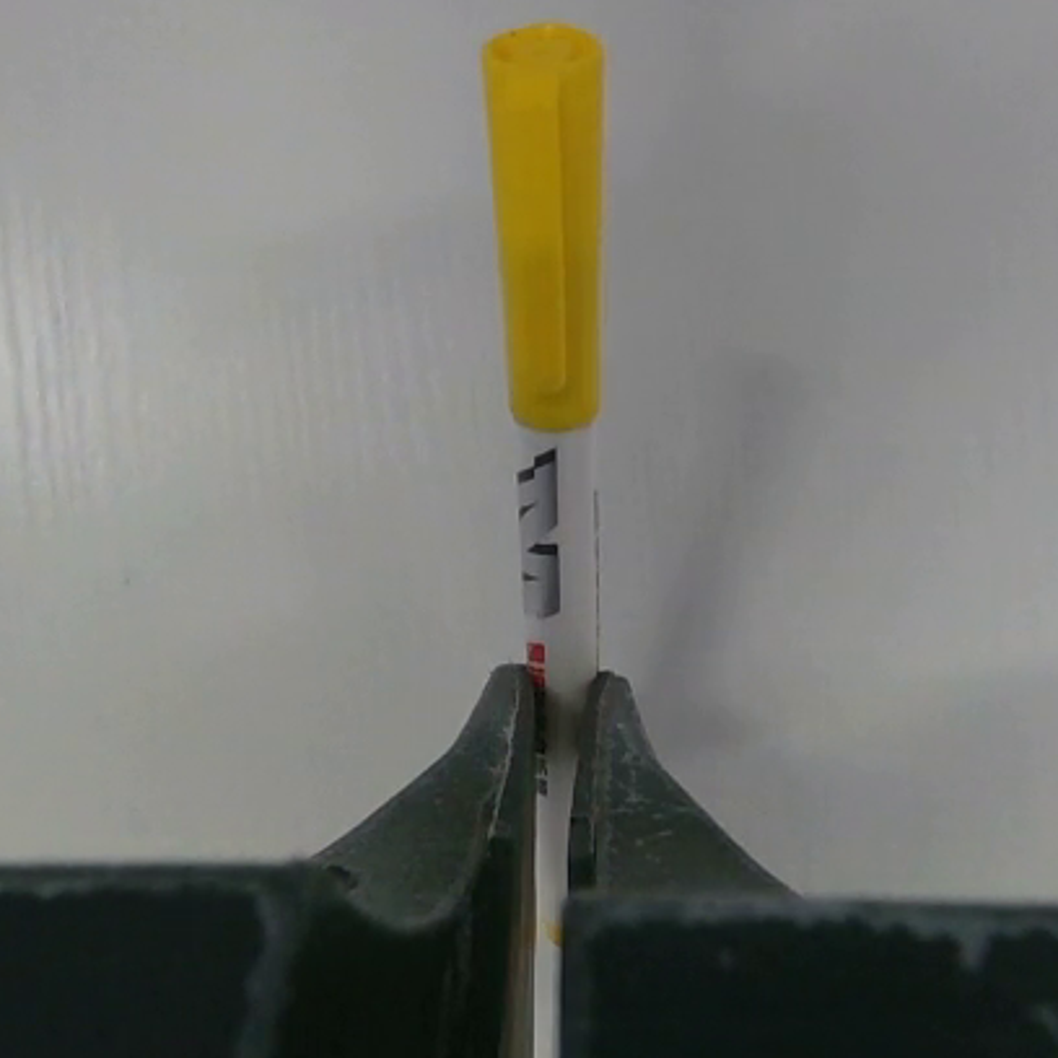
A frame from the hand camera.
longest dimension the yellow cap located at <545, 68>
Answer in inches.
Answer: I'd put the yellow cap located at <545, 68> at 1.7 in.
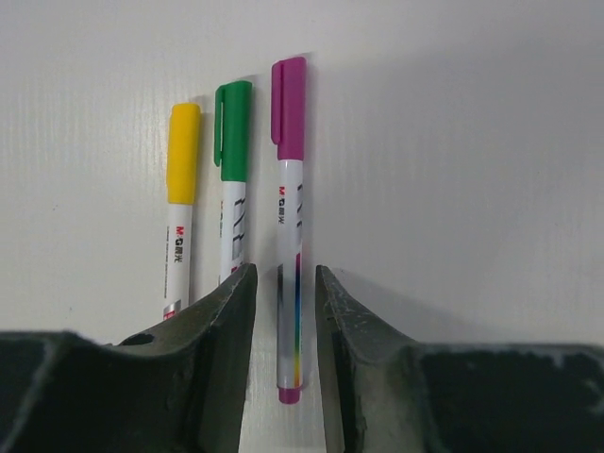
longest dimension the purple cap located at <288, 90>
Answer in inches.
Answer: I'd put the purple cap located at <288, 90> at 1.5 in.
